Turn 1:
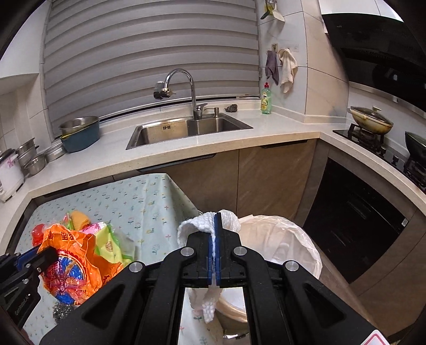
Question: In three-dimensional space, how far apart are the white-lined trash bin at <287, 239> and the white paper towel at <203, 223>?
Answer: Approximately 0.347 m.

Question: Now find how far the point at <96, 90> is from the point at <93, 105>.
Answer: Approximately 0.109 m.

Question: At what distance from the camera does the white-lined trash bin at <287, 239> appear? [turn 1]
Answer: Approximately 0.365 m.

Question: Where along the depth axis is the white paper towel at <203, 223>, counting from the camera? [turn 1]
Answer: Approximately 0.103 m.

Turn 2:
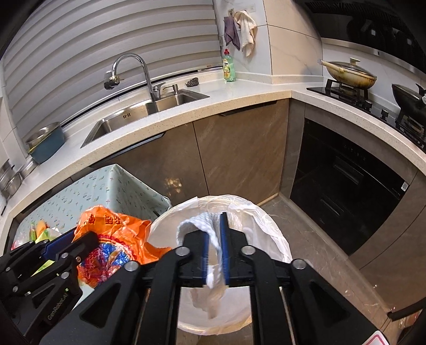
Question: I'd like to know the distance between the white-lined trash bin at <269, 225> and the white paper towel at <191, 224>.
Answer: Approximately 0.191 m.

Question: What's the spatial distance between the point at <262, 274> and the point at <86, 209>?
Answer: Approximately 0.430 m.

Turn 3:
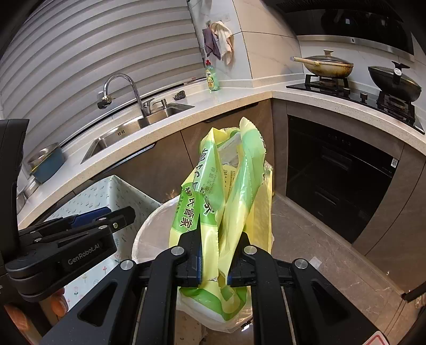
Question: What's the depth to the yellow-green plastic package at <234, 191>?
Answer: Approximately 0.089 m.

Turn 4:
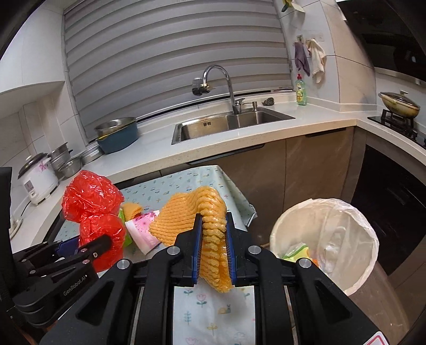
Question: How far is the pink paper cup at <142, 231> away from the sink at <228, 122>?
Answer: Approximately 0.876 m.

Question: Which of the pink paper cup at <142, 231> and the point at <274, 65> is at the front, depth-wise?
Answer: The pink paper cup at <142, 231>.

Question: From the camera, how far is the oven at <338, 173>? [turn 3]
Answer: Approximately 0.614 m.

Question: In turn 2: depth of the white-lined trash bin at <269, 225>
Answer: Approximately 0.256 m.

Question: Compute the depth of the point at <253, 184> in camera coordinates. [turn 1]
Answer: Approximately 0.783 m.

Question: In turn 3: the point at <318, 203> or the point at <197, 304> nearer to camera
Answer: The point at <197, 304>.

